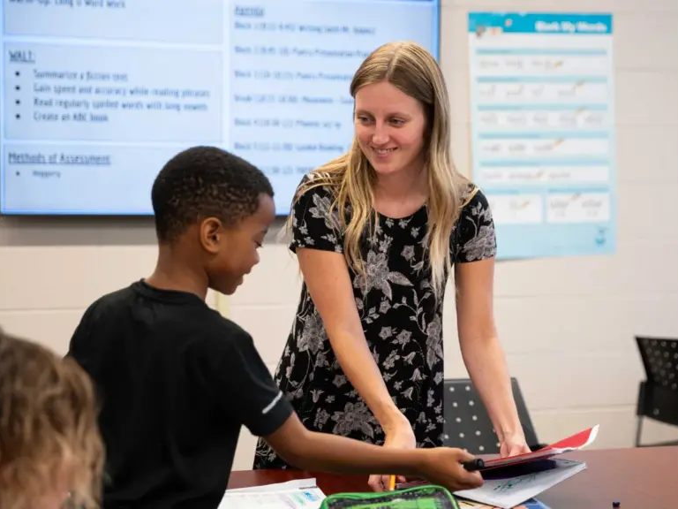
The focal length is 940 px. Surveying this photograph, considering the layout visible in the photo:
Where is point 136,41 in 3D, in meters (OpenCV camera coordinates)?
(-0.73, -0.77, 3.43)

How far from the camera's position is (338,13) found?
3.59 meters

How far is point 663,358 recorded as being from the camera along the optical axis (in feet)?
11.1

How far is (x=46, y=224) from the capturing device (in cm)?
344

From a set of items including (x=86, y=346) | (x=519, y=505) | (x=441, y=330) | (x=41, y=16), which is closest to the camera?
(x=86, y=346)

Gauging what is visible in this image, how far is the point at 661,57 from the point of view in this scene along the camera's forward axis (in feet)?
12.8

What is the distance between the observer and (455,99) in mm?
3757

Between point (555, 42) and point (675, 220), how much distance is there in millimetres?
917

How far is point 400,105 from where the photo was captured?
180cm

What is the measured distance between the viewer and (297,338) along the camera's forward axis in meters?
1.92

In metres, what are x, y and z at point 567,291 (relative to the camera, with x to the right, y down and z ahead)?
(0.95, 0.15, 3.88)

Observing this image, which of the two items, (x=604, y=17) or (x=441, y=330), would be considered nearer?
(x=441, y=330)

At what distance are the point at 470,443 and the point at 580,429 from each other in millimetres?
1606

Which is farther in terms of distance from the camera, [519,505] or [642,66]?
[642,66]

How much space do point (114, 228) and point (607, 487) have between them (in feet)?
7.52

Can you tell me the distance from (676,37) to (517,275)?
4.01 ft

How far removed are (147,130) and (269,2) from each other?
26.1 inches

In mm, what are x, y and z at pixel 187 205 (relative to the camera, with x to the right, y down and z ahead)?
(-198, -64, 1240)

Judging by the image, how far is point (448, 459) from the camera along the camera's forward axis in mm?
1336

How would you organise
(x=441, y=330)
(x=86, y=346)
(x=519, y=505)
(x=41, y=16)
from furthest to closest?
(x=41, y=16)
(x=441, y=330)
(x=519, y=505)
(x=86, y=346)

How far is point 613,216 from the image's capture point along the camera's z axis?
12.8ft

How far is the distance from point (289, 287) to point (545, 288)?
3.49 feet

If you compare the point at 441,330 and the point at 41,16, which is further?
the point at 41,16
